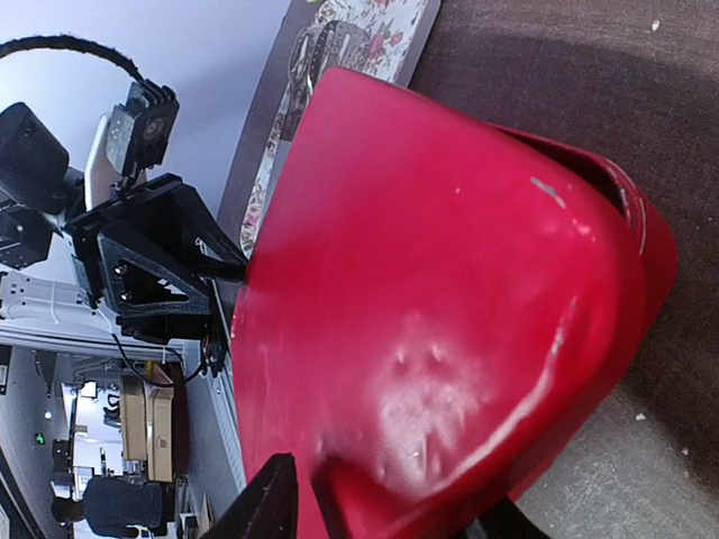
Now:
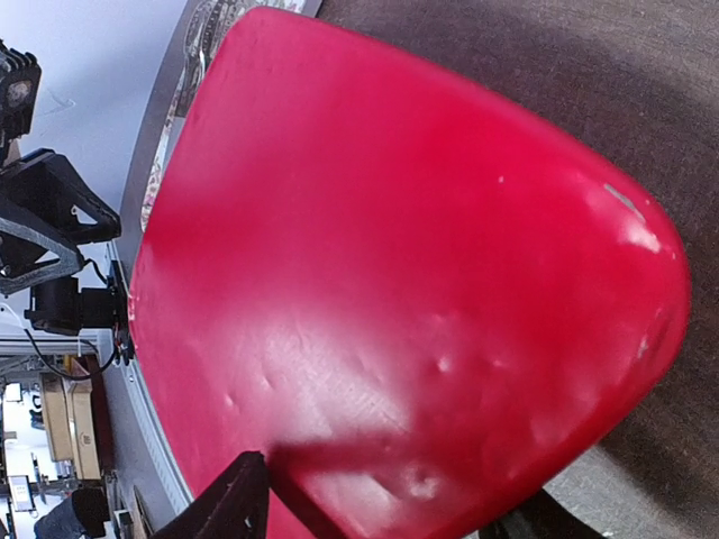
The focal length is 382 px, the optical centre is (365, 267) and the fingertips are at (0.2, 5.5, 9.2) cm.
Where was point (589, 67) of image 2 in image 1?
[704, 111]
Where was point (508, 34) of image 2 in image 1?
[626, 74]
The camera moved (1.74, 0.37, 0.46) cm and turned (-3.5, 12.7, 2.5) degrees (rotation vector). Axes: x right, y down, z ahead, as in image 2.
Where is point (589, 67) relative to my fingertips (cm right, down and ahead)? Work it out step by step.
Match in image 1: (704, 111)
Lens distortion: too large to triangulate
Depth ≈ 10.5 cm
Right of the camera ≈ 7.8 cm
Down from the camera ≈ -7.0 cm
From the fingertips = (right, down, depth) - fingertips = (7.8, -7.0, 10.5) - (0.2, 5.5, 9.2) = (7.6, -12.5, 1.3) cm
Between the fingers? no
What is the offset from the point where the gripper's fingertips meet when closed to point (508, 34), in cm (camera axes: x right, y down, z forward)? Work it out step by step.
Match in image 1: (626, 74)
Lens distortion: too large to triangulate
Depth ≈ 12.6 cm
Right of the camera ≈ 5.7 cm
Down from the camera ≈ -9.3 cm
From the fingertips = (right, down, depth) - fingertips = (5.7, -9.3, 12.6) - (0.2, 5.5, 9.2) = (5.5, -14.8, 3.4) cm
Between the fingers? no
